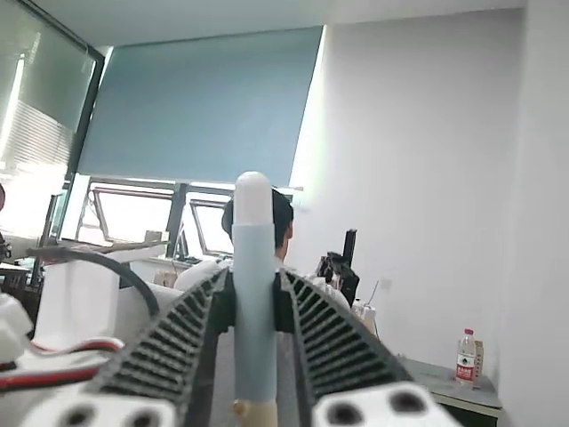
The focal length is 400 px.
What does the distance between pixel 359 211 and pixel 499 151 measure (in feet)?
2.07

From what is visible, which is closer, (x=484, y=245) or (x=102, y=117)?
(x=484, y=245)

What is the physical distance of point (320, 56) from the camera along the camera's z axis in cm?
216.4

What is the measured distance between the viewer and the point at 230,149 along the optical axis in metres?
2.24

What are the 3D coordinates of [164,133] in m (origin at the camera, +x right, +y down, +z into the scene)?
(-0.695, -0.468, 2.457)

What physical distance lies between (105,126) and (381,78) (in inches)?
70.78

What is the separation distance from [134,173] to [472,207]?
1885 millimetres

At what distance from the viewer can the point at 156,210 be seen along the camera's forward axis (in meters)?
2.39

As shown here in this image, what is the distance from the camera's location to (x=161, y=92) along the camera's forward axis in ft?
8.39

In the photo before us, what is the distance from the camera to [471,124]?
176.8 centimetres

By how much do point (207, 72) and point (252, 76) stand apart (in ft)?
1.09

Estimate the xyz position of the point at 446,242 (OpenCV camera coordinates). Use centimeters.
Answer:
(71.3, 13.4, 172.0)

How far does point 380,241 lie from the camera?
72.30 inches

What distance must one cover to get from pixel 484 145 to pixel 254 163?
43.17 inches

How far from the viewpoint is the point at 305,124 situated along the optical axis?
2.12 meters

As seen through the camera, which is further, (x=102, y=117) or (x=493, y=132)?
(x=102, y=117)

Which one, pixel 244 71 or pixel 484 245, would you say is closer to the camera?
pixel 484 245

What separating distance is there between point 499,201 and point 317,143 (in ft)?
2.84

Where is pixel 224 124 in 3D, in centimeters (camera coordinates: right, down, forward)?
(-31.1, -49.5, 229.9)

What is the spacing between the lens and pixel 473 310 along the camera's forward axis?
162.4 centimetres

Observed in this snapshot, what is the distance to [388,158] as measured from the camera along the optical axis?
189.6 cm
